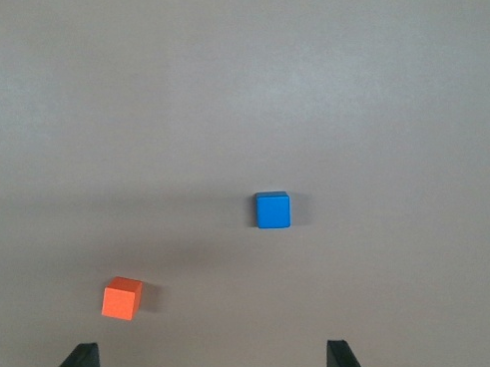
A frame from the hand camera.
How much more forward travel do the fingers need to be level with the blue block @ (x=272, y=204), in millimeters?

424 mm

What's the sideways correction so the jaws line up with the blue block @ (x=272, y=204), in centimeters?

right: 6.6 cm

